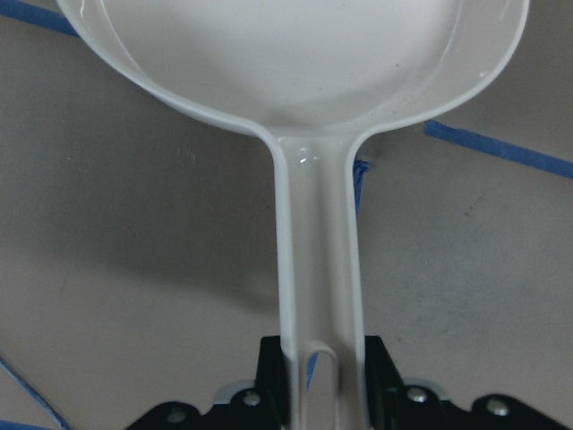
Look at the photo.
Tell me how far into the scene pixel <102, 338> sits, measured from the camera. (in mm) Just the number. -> 247
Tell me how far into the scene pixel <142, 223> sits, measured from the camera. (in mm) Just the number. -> 243
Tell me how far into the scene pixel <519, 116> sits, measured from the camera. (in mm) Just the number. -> 256
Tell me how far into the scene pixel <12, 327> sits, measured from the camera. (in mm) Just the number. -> 242
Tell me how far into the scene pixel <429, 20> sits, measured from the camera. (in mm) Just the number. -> 216
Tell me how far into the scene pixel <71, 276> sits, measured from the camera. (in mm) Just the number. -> 242
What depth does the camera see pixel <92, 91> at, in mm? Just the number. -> 233
